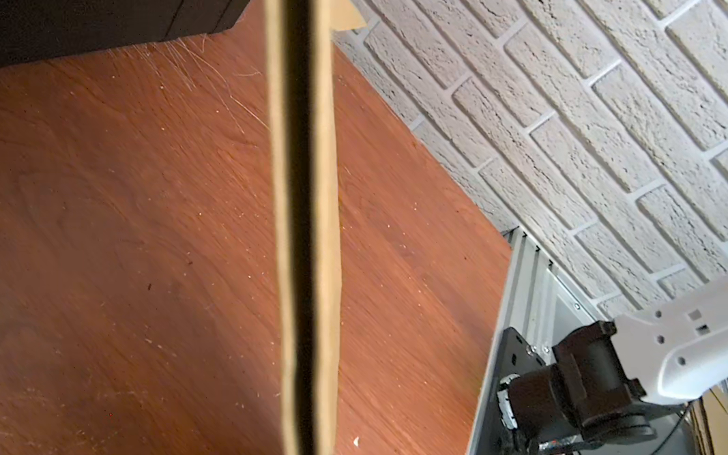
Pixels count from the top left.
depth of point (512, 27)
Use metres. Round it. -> Roughly 0.61 metres from the viewpoint.
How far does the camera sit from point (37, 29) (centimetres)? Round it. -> Its depth is about 29 centimetres.
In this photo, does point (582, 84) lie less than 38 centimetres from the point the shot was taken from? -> no
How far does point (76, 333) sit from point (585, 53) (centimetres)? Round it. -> Approximately 62 centimetres.
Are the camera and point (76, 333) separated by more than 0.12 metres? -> yes
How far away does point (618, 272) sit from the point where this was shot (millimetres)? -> It's 725 millimetres away.
